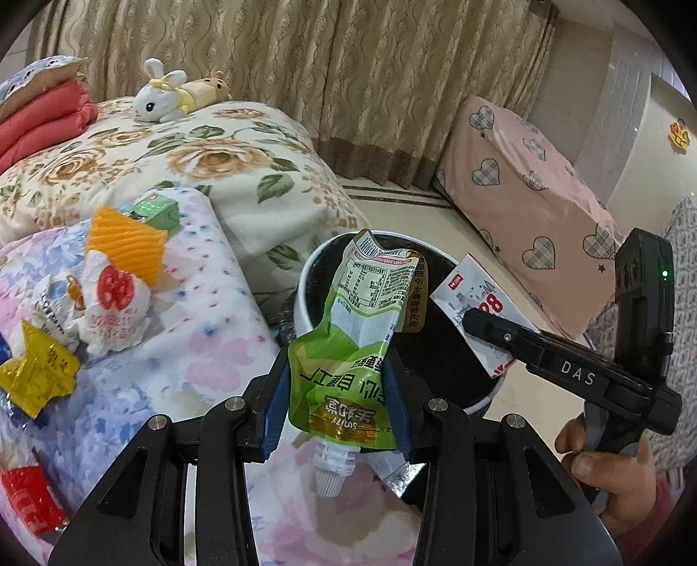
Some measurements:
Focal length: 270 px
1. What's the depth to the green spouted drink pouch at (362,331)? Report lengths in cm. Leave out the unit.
11.9
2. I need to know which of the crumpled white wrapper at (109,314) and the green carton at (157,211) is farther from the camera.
green carton
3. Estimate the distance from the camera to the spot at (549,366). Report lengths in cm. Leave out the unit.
9.7
